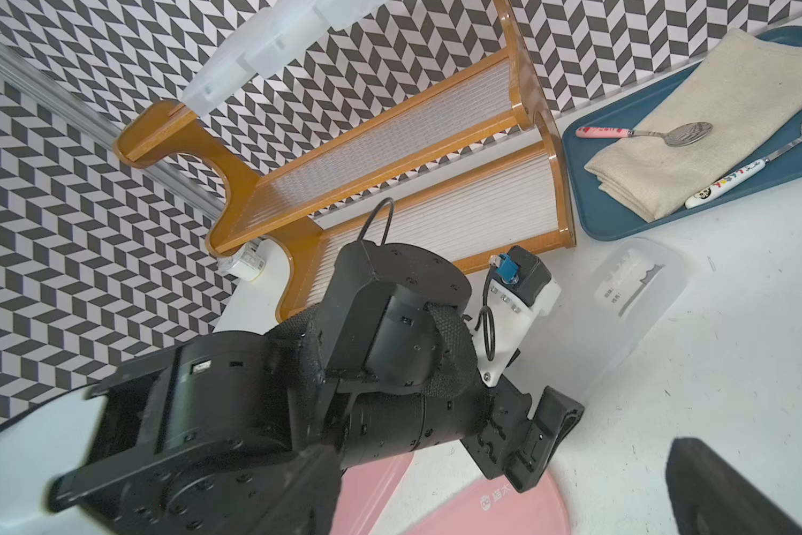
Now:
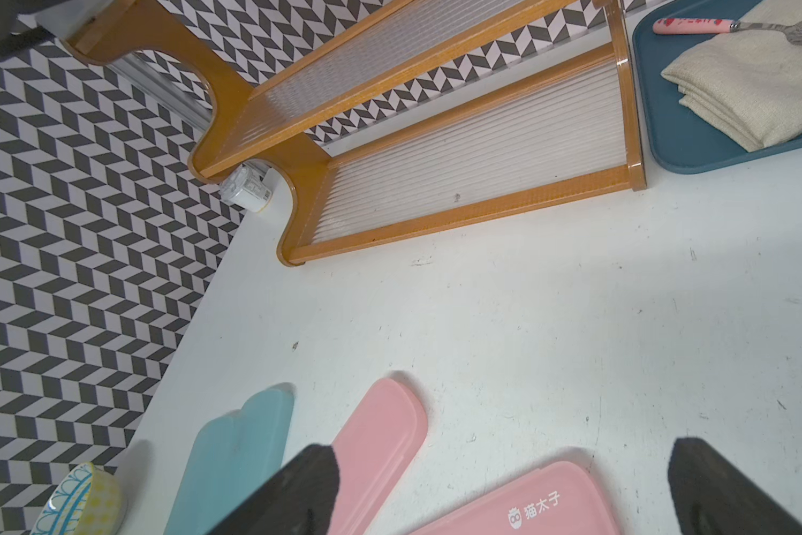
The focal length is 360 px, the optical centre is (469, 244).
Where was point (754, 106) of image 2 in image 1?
[641, 187]
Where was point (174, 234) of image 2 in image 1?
[169, 304]
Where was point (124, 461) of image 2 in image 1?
hidden
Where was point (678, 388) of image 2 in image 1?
[602, 392]
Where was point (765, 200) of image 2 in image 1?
[655, 252]
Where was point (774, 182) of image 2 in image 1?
[660, 239]
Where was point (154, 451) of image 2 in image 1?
hidden
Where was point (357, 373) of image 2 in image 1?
hidden
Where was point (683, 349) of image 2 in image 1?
[605, 363]
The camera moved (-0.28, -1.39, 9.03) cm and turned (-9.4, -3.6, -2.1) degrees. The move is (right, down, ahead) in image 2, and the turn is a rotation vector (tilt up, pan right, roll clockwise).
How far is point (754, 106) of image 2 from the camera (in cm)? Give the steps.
Match in image 1: (641, 187)
Lens distortion: small, but non-square pixels can throw off triangulation
Estimated depth ~ 27.2 cm
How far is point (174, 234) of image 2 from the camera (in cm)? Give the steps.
Match in image 1: (169, 304)
Lens distortion: small
Corrected for the turn = (169, 304) rotated by (9.4, 3.6, 2.1) degrees = (208, 233)
Shift in x = 208 - 174 = 34 px
Pixels from centre = 208 - 469 = -261 px
Depth = (focal length * move right - pixels from centre * move ahead) / shift = (360 * (-0.28) - (-261) * 9.03) / 34 = (-100.8 - (-2356.83)) / 34 = 2256.03 / 34 = 66.4 cm
